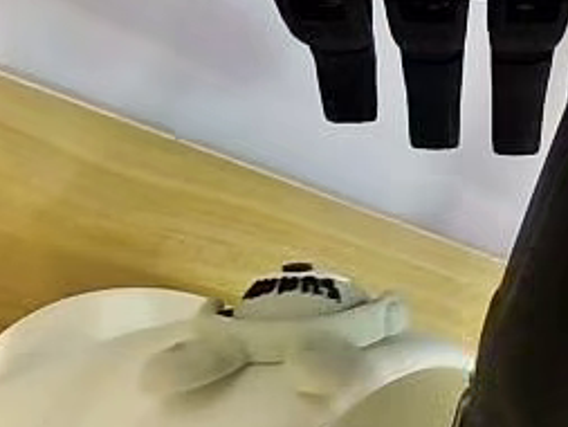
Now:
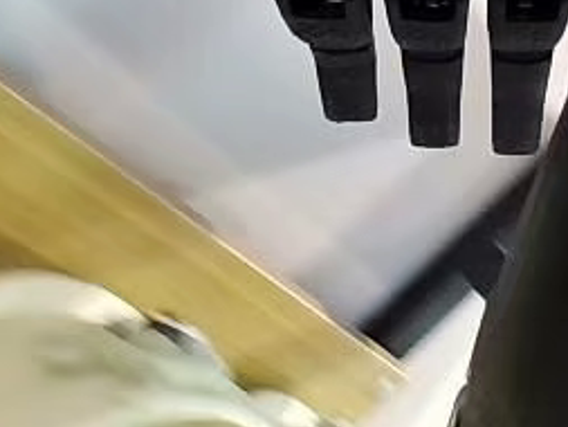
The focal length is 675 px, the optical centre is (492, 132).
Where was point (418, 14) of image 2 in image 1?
on the gripper
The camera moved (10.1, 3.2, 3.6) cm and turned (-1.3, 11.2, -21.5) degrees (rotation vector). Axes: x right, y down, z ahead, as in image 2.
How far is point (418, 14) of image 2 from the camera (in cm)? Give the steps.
In image 1: it moves with the camera, so can't triangulate
Estimated depth ≈ 14.1 cm
